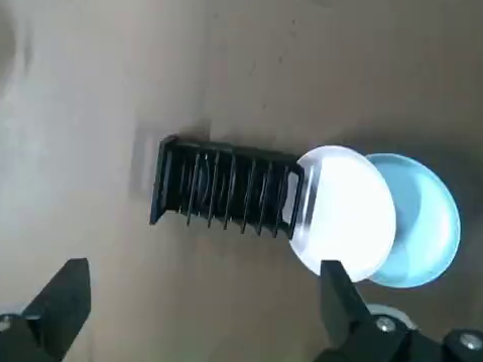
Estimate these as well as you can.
How far ahead, along the approach direction, is the rack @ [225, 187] from the gripper fingers?
Options: 80 centimeters | 23 centimeters | 43 centimeters
43 centimeters

Sighting down the gripper, is the rack within 5 centimeters of that line?
Options: No | Yes
No

